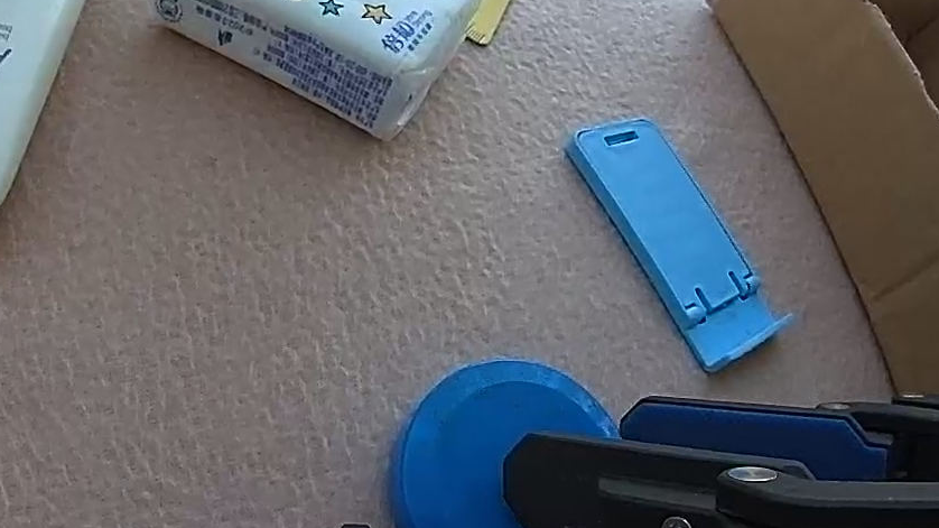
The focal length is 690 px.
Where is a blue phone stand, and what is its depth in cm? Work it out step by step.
Pixel: (677, 239)
Endpoints: (609, 124), (751, 351)
Apparent span = √((751 − 609)² + (351 − 124)²) = 268 px
Physical span ≈ 7.7 cm
Distance = focal length × physical span ÷ apparent span = 690 × 7.7 ÷ 268 = 19.8 cm
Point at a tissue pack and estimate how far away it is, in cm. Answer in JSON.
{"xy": [318, 3], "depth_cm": 13.6}
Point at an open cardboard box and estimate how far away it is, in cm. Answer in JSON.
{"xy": [867, 82], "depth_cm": 19.5}
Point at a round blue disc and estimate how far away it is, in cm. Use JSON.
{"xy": [464, 497], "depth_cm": 12.4}
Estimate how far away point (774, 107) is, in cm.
23.6
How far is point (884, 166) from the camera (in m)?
0.197
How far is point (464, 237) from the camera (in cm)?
16.2
